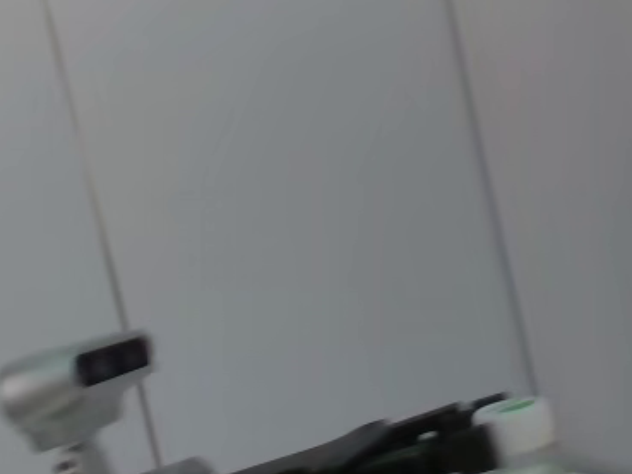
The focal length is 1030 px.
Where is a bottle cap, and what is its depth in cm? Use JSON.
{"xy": [521, 421], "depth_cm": 42.0}
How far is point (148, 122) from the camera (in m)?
0.865
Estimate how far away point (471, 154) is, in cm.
96.8
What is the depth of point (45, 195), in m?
0.836
